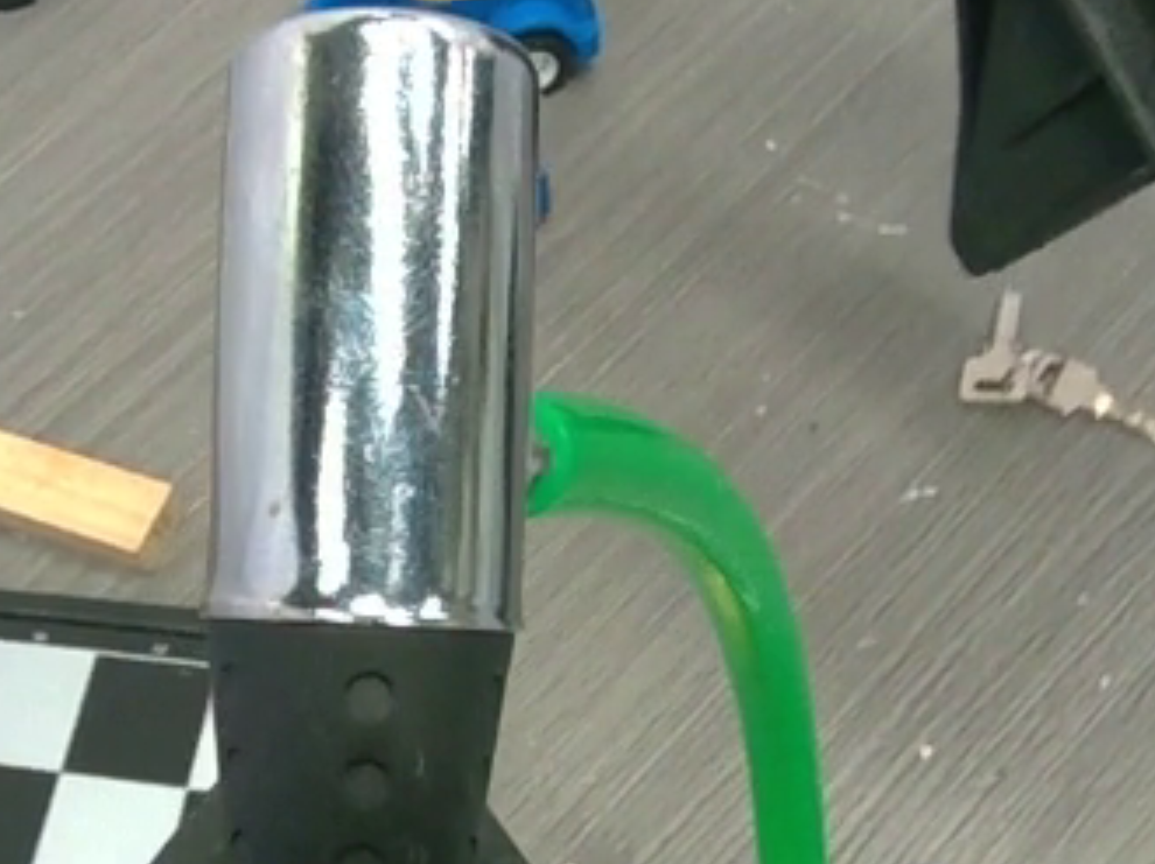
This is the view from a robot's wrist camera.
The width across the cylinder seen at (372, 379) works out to 1.9 cm.
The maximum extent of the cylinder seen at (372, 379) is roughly 3.7 cm.
